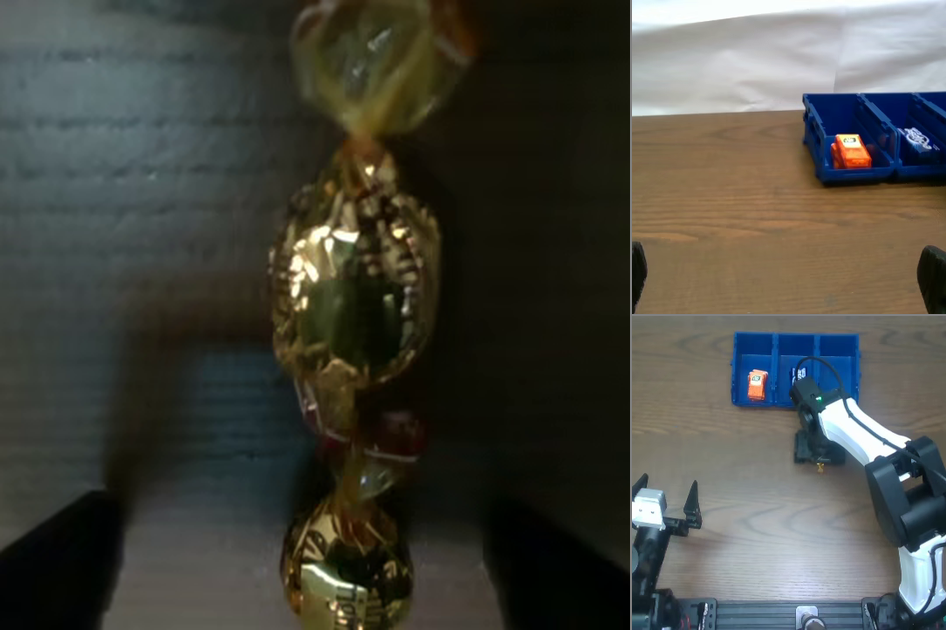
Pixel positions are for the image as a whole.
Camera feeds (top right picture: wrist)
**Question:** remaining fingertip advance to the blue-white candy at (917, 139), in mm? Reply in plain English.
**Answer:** The approach depth from the fingertips to the blue-white candy at (917, 139) is about 327 mm.

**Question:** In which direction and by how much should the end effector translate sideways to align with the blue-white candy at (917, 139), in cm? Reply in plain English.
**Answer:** Centering the tool tip on the blue-white candy at (917, 139) calls for a sideways translation of 18.9 cm right.

